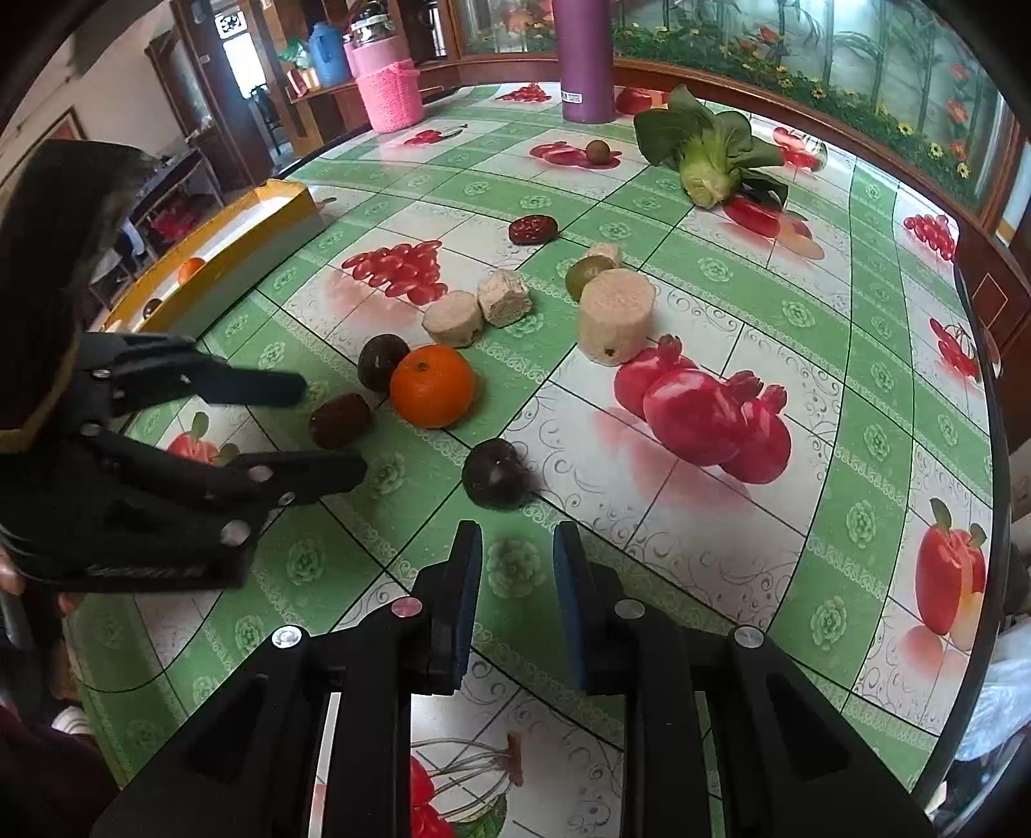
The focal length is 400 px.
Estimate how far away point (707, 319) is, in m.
0.183
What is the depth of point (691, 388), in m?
0.164
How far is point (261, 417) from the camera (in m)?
0.185
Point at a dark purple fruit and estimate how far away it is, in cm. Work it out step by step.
Pixel: (381, 356)
Edge pixels: (366, 387), (394, 334)
Apparent span = sqrt((394 - 366)**2 + (387 - 334)**2) = 60 px
Physical span ~ 2.7 cm
Distance from the camera = focal length * physical span / apparent span = 400 * 2.7 / 60 = 18.0 cm
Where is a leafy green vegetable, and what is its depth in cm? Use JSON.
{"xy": [714, 149], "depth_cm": 21.2}
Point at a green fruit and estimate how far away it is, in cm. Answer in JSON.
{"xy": [588, 266], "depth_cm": 18.0}
